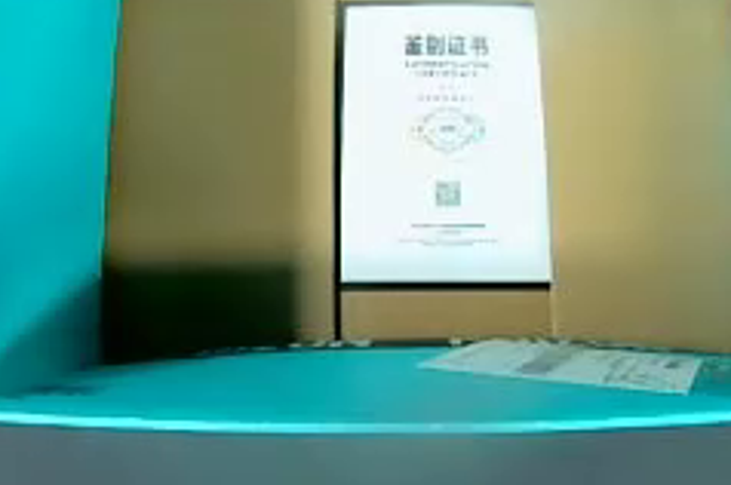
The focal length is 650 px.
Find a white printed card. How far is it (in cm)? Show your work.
Position in the image: (443, 139)
Edges: (339, 147), (542, 147)
Span in the image = 542 - 339 = 203 px
True span ~ 11.2 cm
Distance from the camera = focal length * true span / span in the image = 650 * 11.2 / 203 = 35.9 cm
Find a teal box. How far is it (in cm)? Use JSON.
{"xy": [23, 44], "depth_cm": 24.0}
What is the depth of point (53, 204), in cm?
28.3
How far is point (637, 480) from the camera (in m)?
0.351
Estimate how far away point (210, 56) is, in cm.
34.4
